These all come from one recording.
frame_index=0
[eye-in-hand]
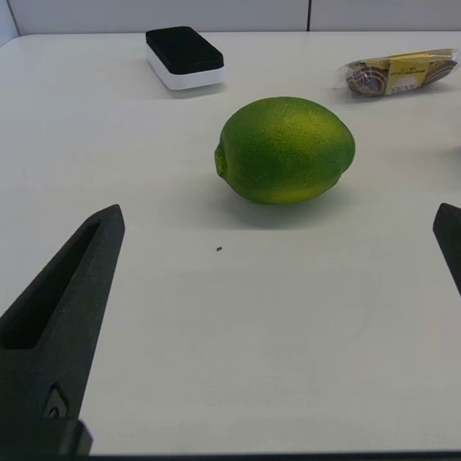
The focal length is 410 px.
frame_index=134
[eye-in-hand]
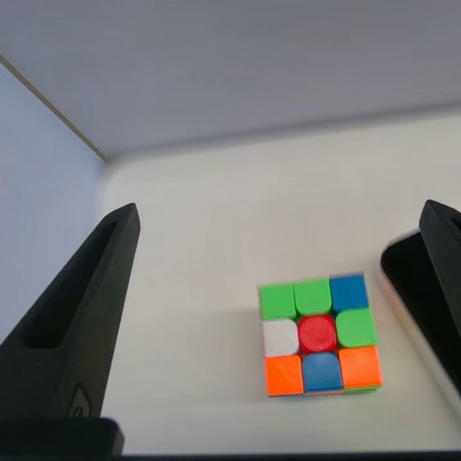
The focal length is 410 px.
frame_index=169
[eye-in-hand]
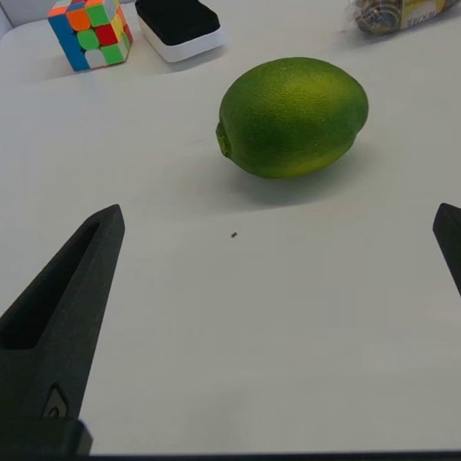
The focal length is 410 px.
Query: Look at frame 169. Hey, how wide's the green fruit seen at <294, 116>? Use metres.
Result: About 0.084 meters
